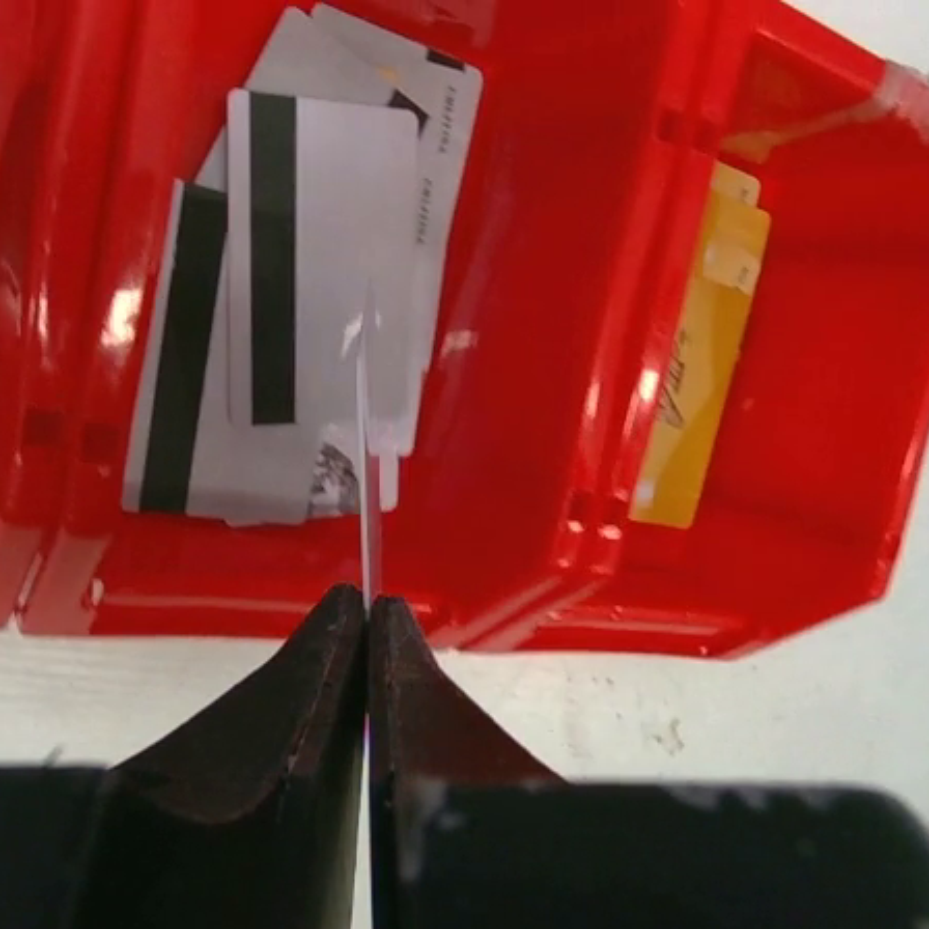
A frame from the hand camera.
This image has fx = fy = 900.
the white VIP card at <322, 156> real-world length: 0.09 m.
